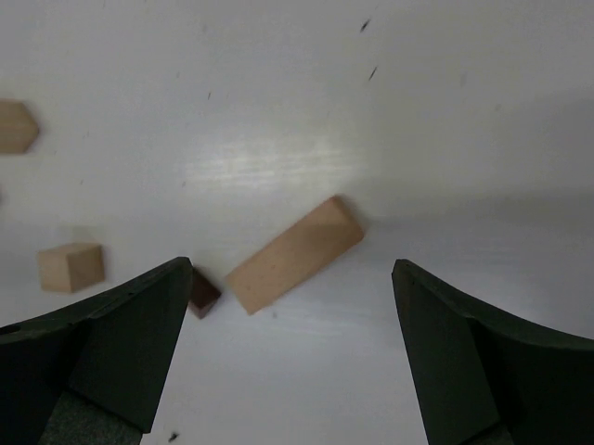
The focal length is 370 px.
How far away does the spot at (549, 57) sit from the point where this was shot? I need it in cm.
approx. 17.4 centimetres

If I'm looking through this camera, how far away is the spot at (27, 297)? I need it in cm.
approx. 31.0 centimetres

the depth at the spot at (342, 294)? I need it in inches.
approx. 8.9 inches

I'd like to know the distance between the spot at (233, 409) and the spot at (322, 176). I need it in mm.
approx. 183 millimetres

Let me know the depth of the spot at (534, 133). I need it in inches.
approx. 7.1 inches

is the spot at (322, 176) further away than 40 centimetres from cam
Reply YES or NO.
NO

